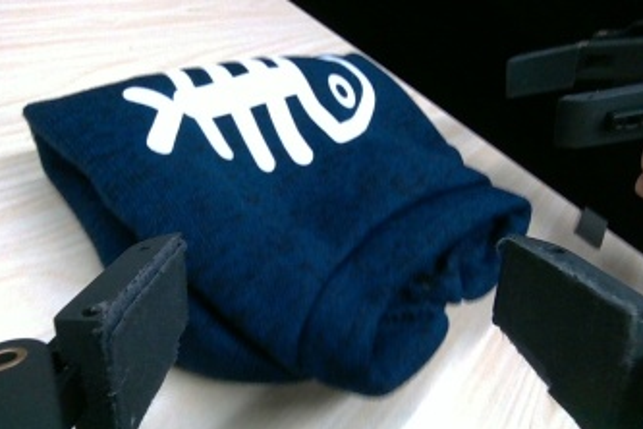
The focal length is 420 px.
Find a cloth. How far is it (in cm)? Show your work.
Pixel: (282, 211)
Endpoints: (127, 79), (431, 353)
Size in the image = sqrt((431 - 127)**2 + (353 - 79)**2) = 409 px
Physical size ~ 16.1 cm
Distance = focal length * physical size / size in the image = 420 * 16.1 / 409 = 16.5 cm
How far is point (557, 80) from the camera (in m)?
0.26
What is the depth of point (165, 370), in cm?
8.4
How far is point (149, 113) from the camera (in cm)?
16.2
